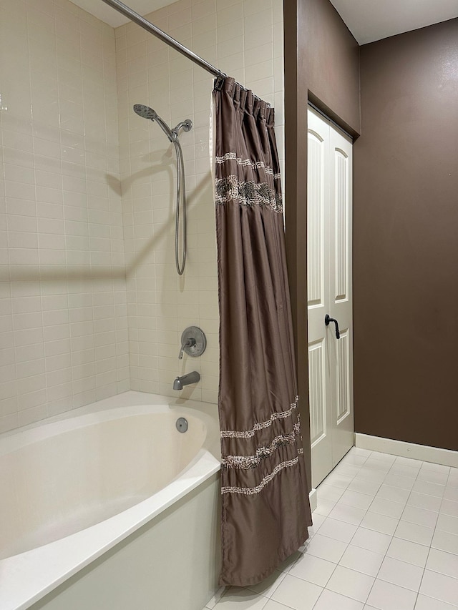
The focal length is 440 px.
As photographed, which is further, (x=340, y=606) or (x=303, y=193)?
(x=303, y=193)

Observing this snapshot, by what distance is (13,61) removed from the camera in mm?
1973

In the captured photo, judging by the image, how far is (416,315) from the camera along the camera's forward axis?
274 cm

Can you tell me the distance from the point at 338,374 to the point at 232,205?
148cm

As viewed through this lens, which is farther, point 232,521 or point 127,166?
point 127,166

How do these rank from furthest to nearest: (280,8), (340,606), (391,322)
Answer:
(391,322), (280,8), (340,606)

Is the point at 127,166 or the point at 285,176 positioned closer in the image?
the point at 285,176

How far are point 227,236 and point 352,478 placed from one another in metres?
1.72

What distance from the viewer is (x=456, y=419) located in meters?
2.66

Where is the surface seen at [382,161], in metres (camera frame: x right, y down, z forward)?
(0.98, -0.91, 2.80)

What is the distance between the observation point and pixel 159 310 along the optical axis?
2.50 m

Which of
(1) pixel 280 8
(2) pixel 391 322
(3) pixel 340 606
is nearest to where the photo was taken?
(3) pixel 340 606

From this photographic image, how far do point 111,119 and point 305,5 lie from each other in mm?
1172

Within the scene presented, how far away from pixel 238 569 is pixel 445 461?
1682 mm

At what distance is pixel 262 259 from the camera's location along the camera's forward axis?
178 cm

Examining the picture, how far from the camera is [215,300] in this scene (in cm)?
230

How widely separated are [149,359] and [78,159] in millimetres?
1153

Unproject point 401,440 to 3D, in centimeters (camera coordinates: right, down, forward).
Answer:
(111, 88, 284)

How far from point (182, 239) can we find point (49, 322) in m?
0.80

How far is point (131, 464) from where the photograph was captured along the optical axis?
2164 millimetres

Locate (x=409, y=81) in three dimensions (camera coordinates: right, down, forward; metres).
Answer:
(1.10, -1.36, 2.67)

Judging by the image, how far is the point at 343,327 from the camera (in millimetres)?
2793

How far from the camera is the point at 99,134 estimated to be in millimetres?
2422
